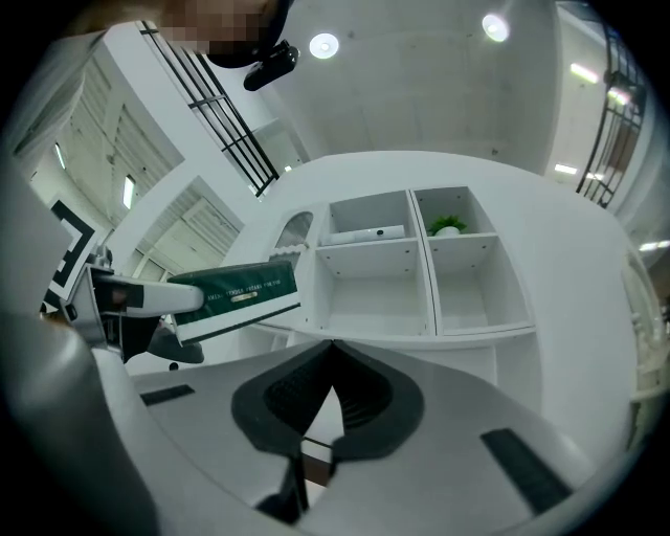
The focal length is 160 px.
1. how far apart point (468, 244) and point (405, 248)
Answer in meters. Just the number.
0.224
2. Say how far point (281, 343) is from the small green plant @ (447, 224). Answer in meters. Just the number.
0.898
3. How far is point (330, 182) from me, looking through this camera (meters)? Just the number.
1.507
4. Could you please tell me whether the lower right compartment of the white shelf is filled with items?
No, it looks empty.
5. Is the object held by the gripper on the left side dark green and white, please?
Yes, it is.
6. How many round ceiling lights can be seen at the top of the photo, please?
There are two round ceiling lights at the top.
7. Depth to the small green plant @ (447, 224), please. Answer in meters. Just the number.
0.541
